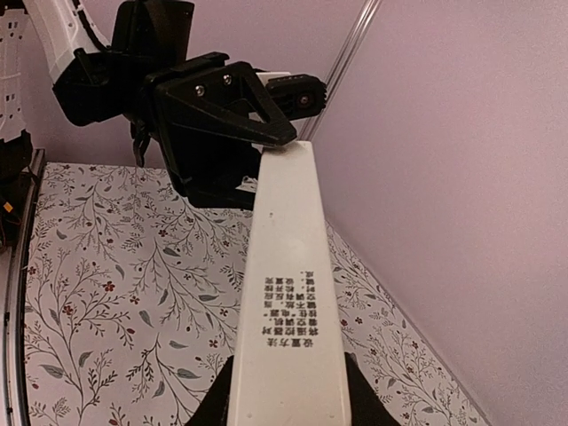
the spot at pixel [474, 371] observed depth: 19.7 in
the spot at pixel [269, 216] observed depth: 4.5 in
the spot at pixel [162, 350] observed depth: 14.0 in
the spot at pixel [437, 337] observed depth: 22.8 in
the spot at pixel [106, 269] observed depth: 16.3 in
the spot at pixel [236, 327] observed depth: 17.3 in
